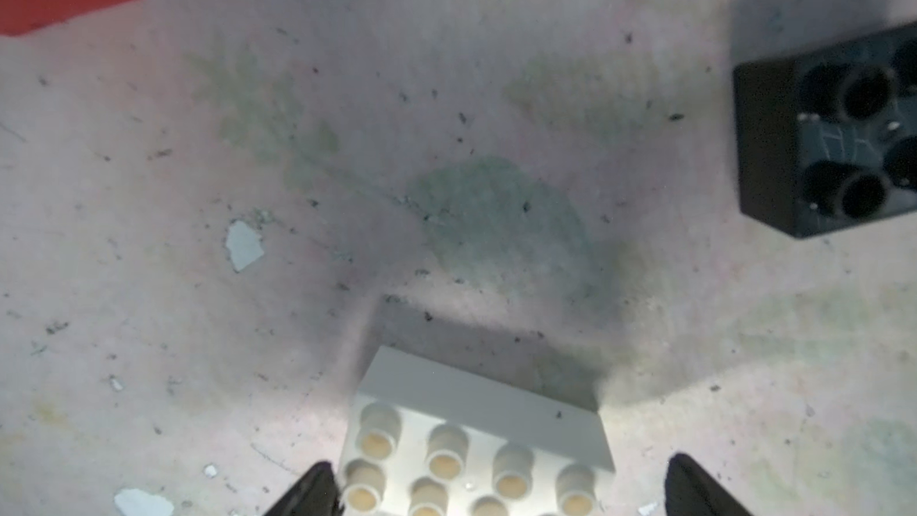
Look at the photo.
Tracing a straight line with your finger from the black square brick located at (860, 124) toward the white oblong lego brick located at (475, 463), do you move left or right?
left
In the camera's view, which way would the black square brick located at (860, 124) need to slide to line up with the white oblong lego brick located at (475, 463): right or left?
left
